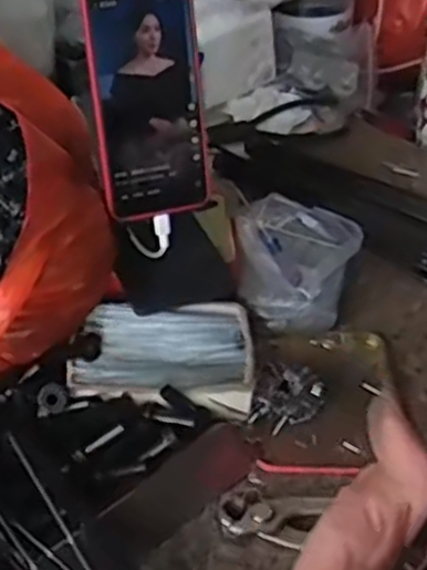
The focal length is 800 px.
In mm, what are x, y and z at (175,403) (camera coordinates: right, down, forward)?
(-26, 78, 537)

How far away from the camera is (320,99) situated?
33.87 inches

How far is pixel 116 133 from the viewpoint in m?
0.550

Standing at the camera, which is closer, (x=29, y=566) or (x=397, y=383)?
(x=29, y=566)

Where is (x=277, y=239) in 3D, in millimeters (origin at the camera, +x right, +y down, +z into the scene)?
(50, -37, 654)

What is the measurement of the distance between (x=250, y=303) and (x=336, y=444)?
126mm

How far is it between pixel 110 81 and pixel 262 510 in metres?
0.294

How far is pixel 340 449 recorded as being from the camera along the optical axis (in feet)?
1.801

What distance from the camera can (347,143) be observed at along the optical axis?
83.0 cm

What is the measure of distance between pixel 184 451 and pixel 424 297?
0.252m

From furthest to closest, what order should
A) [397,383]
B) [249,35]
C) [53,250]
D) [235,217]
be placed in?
[249,35], [235,217], [397,383], [53,250]

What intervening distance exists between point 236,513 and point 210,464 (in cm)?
3.7

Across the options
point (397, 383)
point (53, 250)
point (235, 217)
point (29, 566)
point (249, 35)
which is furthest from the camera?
point (249, 35)

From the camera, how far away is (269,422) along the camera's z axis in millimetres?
560

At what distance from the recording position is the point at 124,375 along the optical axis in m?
0.552

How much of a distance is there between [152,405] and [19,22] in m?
0.402

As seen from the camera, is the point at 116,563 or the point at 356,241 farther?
the point at 356,241

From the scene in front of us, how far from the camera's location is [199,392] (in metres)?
0.547

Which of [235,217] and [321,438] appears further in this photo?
[235,217]

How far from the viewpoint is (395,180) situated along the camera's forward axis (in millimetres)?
779

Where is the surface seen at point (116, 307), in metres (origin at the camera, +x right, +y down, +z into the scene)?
(-0.072, 0.016, 0.593)

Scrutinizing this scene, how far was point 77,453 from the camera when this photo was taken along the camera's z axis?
0.514 meters

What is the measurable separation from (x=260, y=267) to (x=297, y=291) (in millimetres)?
45
